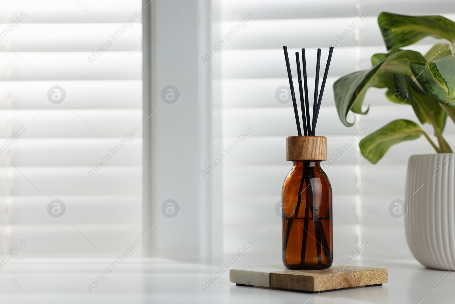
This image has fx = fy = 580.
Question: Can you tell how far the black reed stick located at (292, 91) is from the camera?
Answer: 594 millimetres.

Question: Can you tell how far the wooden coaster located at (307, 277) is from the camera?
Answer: 535 millimetres.

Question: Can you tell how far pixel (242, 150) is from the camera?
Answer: 905 millimetres.

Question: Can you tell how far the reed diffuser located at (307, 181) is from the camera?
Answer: 579 millimetres.

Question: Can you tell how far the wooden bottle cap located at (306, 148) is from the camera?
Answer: 582 millimetres.

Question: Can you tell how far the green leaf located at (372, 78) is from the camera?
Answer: 744 millimetres.

